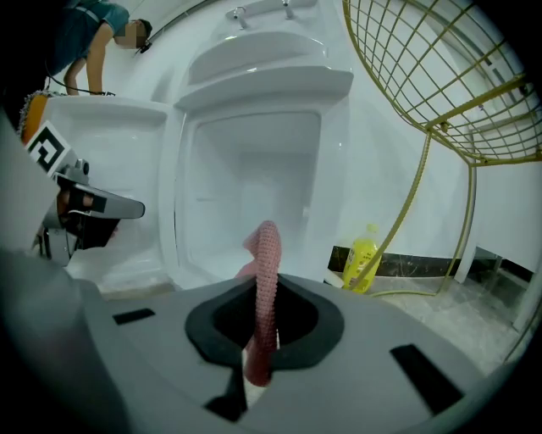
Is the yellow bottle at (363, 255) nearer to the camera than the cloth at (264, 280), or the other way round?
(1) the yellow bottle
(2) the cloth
(2) the cloth
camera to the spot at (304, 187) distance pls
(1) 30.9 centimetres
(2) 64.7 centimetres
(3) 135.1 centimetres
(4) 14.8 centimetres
(1) 30.9 centimetres
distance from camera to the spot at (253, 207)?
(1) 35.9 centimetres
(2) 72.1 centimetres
(1) 35.9 centimetres
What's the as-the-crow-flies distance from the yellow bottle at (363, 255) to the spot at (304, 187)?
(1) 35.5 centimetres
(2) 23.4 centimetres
(2) 23.4 centimetres
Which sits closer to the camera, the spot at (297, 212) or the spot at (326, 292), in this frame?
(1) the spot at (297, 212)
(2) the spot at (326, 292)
(2) the spot at (326, 292)
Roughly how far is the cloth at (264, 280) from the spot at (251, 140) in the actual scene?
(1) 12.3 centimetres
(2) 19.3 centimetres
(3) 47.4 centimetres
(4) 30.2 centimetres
(4) 30.2 centimetres
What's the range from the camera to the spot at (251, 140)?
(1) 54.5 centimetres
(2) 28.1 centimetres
(2) 28.1 centimetres
